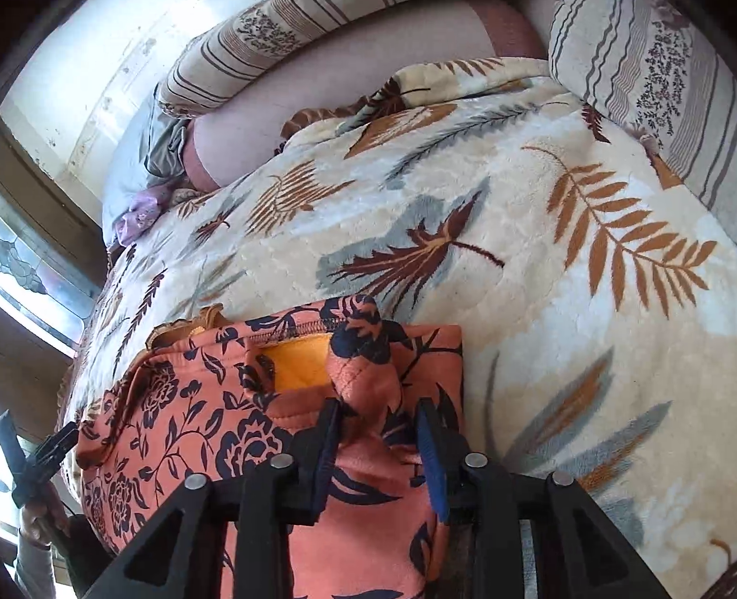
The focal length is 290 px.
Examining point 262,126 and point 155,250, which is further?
point 155,250

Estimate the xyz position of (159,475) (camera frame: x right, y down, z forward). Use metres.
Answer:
(-0.171, 0.135, 0.158)

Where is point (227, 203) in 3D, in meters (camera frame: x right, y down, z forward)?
(-0.244, -0.170, 0.447)

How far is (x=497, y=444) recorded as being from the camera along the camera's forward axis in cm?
11.0

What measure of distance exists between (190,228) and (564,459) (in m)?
0.621

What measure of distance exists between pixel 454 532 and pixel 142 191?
0.857m

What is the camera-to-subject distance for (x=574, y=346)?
0.119m

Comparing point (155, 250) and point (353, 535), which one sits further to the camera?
point (155, 250)

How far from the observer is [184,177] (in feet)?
1.966

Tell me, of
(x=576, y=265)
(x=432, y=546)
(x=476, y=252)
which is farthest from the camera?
(x=476, y=252)

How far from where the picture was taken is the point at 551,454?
9.5 centimetres

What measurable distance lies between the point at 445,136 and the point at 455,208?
0.138 meters

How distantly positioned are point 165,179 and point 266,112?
346 mm

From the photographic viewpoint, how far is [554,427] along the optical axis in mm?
102

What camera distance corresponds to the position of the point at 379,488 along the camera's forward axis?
3.98 inches

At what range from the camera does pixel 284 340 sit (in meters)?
0.175

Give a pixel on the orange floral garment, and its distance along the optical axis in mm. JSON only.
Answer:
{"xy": [190, 435], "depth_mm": 167}

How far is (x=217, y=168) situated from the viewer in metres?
0.529
